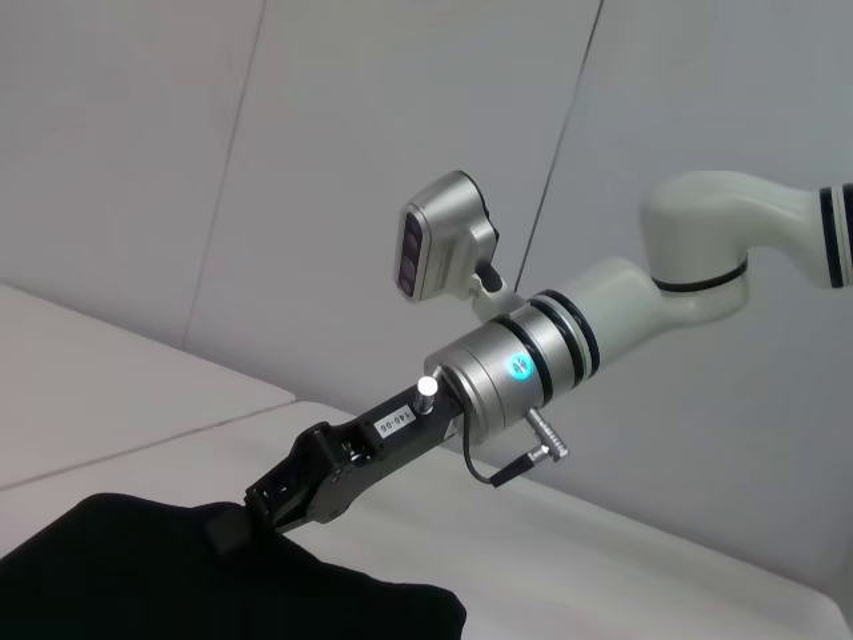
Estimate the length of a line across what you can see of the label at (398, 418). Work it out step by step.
Actual span ≈ 2.3 cm
Edges: (377, 431), (412, 411)
Apparent span = √((412 − 377)² + (431 − 411)²) = 40 px
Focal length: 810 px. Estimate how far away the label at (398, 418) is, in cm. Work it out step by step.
Depth = focal length × actual span / apparent span = 810 × 2.3 / 40 = 46.6 cm
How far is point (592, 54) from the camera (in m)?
0.795
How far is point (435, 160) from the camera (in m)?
0.852
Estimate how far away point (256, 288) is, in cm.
92.6
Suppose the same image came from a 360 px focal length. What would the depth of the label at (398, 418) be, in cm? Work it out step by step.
Depth = focal length × actual span / apparent span = 360 × 2.3 / 40 = 20.7 cm
